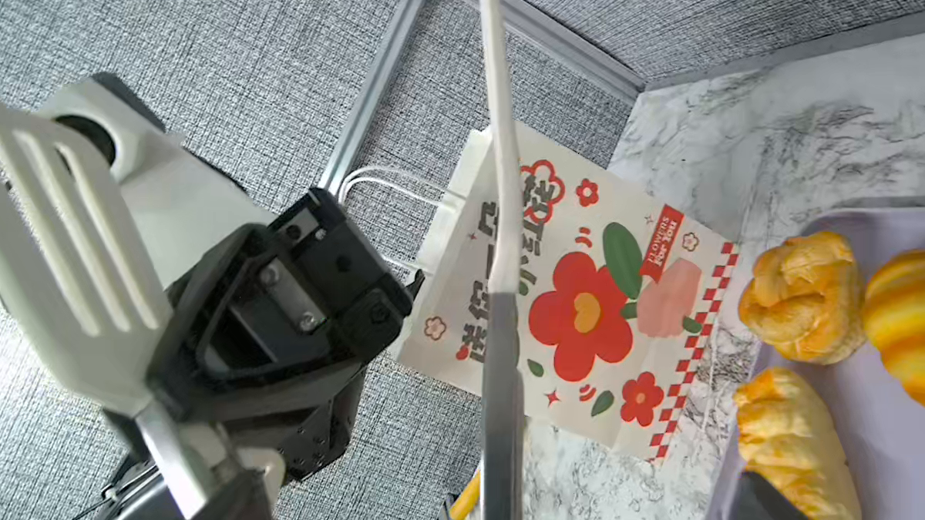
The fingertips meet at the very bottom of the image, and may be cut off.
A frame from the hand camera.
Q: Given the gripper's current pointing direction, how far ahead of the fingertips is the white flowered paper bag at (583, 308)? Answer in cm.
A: Around 31.2 cm.
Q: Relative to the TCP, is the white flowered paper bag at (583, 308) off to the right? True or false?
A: True.
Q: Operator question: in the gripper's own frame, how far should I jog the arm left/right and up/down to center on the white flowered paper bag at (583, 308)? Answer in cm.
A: 6.6 cm right / 18.7 cm down.
